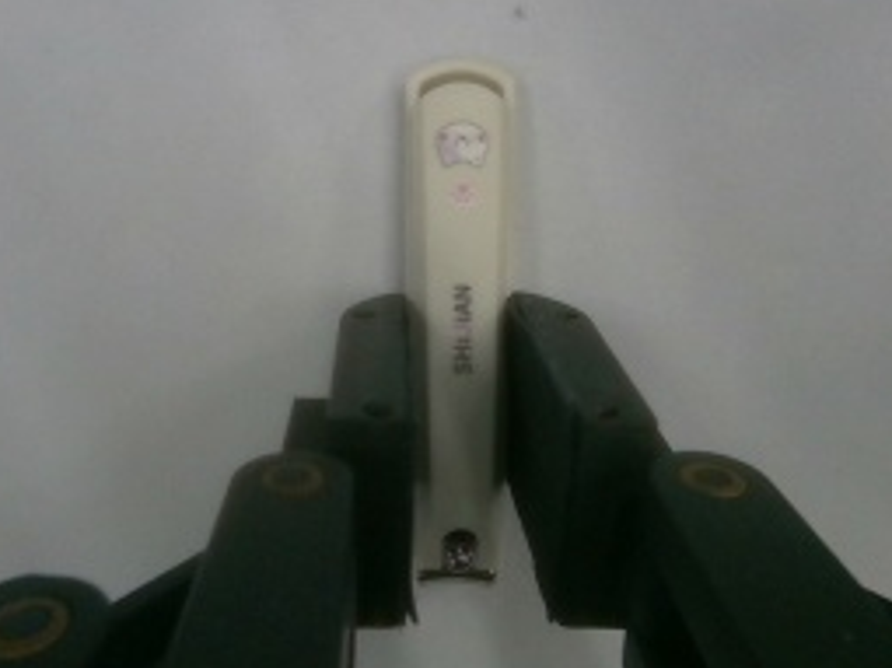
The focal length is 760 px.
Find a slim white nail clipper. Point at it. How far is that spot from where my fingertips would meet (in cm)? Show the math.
Where the fingertips would meet: pixel (447, 348), depth ~ 11.2 cm
Slim white nail clipper: pixel (463, 92), depth ~ 9.2 cm
Forward = object depth - fingertip depth = 9.2 - 11.2 = -2.0 cm
Right of the fingertips ~ 0.0 cm
Down from the fingertips ~ -3.2 cm
Total distance = sqrt(forward**2 + right**2 + down**2) = sqrt((-2.0)**2 + 0.0**2 + (-3.2)**2) = 3.8 cm
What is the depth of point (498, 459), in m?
0.09
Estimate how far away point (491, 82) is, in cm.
9.9
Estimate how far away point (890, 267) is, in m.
0.11
